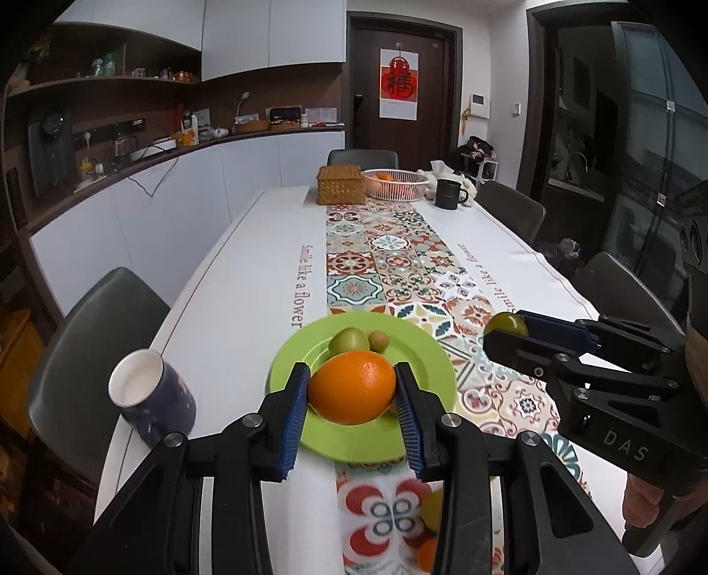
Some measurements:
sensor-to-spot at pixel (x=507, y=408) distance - 0.3 m
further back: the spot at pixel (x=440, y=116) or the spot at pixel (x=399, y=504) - the spot at pixel (x=440, y=116)
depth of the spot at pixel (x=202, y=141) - 1.4 m
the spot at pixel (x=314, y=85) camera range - 1.6 m
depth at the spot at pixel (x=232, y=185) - 1.7 m
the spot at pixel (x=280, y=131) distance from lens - 1.6 m
